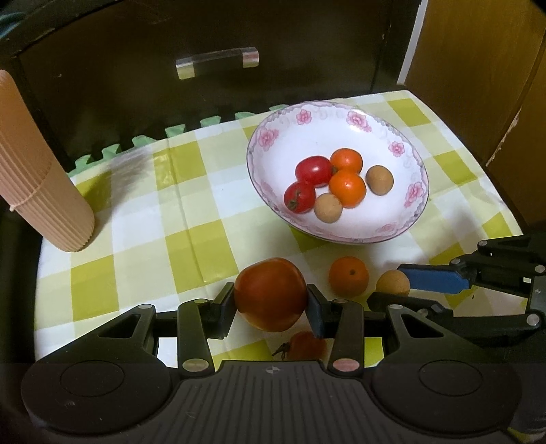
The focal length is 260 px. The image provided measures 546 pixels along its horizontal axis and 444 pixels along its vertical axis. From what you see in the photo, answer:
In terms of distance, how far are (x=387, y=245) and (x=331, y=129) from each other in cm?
14.9

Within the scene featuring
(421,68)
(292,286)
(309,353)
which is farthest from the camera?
(421,68)

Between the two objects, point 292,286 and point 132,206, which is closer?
point 292,286

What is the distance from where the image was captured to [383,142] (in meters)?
0.265

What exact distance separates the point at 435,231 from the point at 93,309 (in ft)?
1.130

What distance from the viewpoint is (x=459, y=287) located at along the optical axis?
0.417 feet

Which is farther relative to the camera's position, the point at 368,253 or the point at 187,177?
the point at 187,177

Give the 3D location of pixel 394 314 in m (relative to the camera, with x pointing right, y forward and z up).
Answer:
(0.049, 0.089, -0.033)

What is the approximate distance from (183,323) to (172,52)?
0.268 m

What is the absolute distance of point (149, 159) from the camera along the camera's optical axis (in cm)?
26.3

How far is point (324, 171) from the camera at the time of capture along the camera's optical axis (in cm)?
22.5

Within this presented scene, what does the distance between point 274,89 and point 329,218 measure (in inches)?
7.69

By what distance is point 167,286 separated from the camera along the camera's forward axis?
0.198 meters

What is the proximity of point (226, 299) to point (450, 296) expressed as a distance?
0.211m

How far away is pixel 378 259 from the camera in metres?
0.218

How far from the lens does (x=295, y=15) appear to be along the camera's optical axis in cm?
20.9

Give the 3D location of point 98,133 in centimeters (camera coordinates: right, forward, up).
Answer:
(-22.2, 25.3, 12.5)

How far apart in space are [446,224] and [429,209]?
0.027 meters

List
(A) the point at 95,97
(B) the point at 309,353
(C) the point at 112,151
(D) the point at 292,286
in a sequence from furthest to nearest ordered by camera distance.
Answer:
(C) the point at 112,151
(A) the point at 95,97
(B) the point at 309,353
(D) the point at 292,286

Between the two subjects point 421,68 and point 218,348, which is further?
point 421,68

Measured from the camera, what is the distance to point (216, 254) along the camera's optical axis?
215 millimetres

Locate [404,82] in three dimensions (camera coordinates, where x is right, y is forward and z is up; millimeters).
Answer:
(507, 765, 571)

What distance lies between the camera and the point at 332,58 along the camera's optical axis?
10.67 inches
